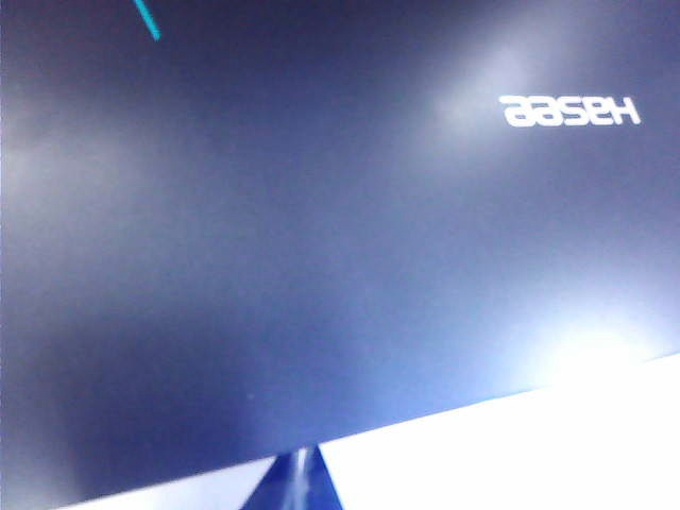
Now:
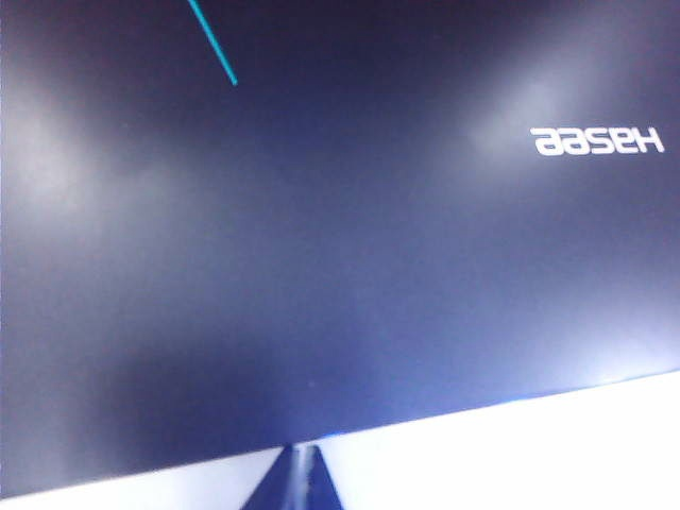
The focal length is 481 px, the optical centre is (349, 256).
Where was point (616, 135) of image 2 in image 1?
[590, 105]
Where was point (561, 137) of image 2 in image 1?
[532, 106]
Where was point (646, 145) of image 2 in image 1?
[621, 116]
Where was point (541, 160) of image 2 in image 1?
[512, 132]
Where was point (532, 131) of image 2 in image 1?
[501, 99]
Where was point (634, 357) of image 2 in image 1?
[621, 345]
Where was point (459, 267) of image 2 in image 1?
[429, 254]
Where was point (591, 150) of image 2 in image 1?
[564, 121]
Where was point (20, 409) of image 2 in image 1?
out of view
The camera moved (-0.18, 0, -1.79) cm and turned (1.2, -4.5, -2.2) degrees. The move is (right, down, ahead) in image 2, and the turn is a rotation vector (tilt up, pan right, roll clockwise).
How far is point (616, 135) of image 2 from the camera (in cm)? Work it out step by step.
In image 1: (590, 105)
Lens distortion: small
Without the rotation = (590, 105) rotated by (-1.2, 4.5, 2.2) degrees = (643, 120)
Shift in x = 643 - 616 = 27 px
Pixels from centre = 643 - 349 = 294 px
Depth = (focal length * move right - pixels from centre * move ahead) / shift = (481 * (-0.18) - 294 * (-1.79)) / 27 = (-86.58 - (-526.26)) / 27 = 439.68 / 27 = 16.3 cm
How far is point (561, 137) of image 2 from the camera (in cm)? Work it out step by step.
In image 1: (532, 106)
Lens distortion: small
Without the rotation = (532, 106) rotated by (-1.2, 4.5, 2.2) degrees = (581, 120)
Shift in x = 581 - 561 = 20 px
Pixels from centre = 581 - 349 = 232 px
Depth = (focal length * move right - pixels from centre * move ahead) / shift = (481 * (-0.18) - 232 * (-1.79)) / 20 = (-86.58 - (-415.28)) / 20 = 328.7 / 20 = 16.4 cm
